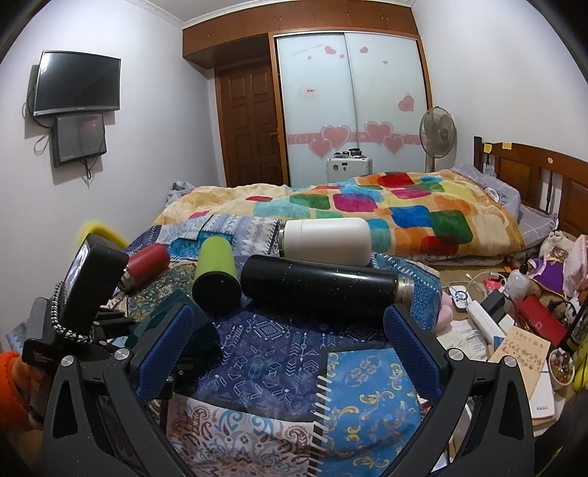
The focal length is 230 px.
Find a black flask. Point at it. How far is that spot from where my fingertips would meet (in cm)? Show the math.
Where the fingertips would meet: at (289, 306), depth ≈ 12.9 cm
Black flask: at (319, 284), depth ≈ 24.3 cm
Ahead = object depth − fingertip depth = 24.3 − 12.9 = 11.4 cm
Right of the fingertips ≈ 3.4 cm
Down from the fingertips ≈ 0.8 cm
Distance = √(ahead² + right² + down²) = √(11.4² + 3.4² + 0.8²) = 11.9 cm
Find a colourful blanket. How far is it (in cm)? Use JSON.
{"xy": [386, 209], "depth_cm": 76.2}
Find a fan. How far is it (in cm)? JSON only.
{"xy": [437, 132], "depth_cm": 132.4}
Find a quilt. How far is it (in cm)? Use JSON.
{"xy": [276, 363], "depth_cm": 20.7}
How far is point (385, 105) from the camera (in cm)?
174.9
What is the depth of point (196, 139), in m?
2.298
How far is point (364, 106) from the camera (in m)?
1.801
